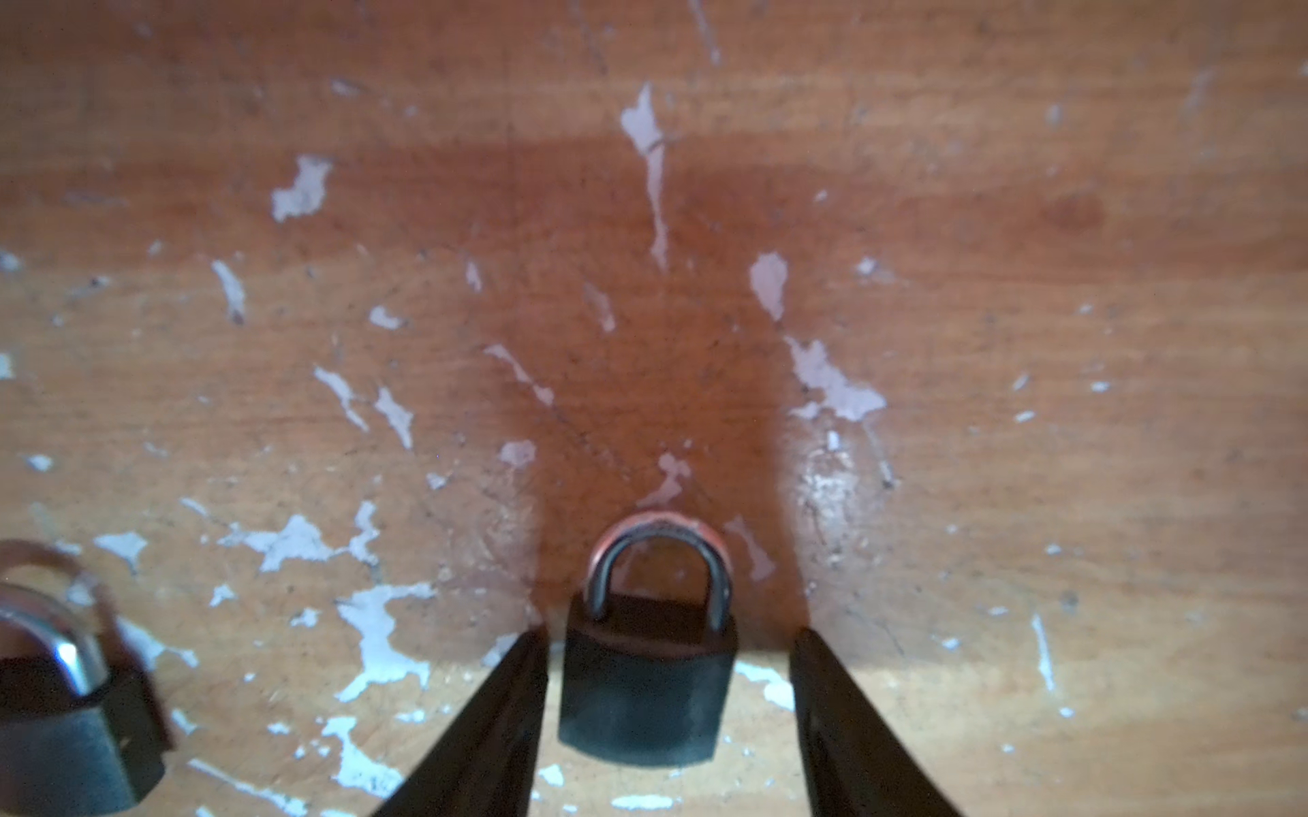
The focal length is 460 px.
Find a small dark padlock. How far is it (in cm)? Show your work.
Pixel: (648, 692)
Opposite edges: (567, 628), (737, 649)
Span in pixels = √((737 − 567)² + (649 − 628)²) = 171 px
Actual span ≈ 3.1 cm
Distance from the camera = focal length × actual span ÷ span in pixels = 460 × 3.1 ÷ 171 = 8.3 cm
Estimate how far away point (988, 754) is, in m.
0.11
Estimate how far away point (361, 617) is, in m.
0.10
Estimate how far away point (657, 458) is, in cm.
8.3
